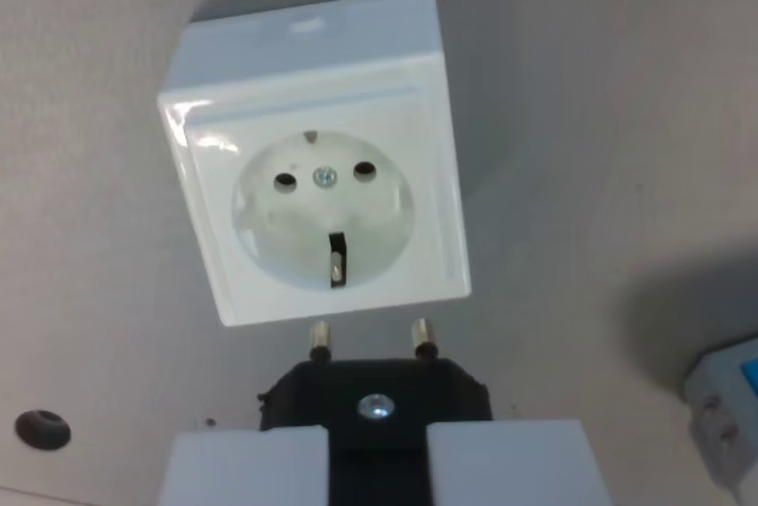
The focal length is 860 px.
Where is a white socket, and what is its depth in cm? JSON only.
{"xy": [311, 134], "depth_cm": 18.3}
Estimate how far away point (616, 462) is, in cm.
29.4
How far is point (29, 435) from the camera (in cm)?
28.8
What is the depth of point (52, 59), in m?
0.22
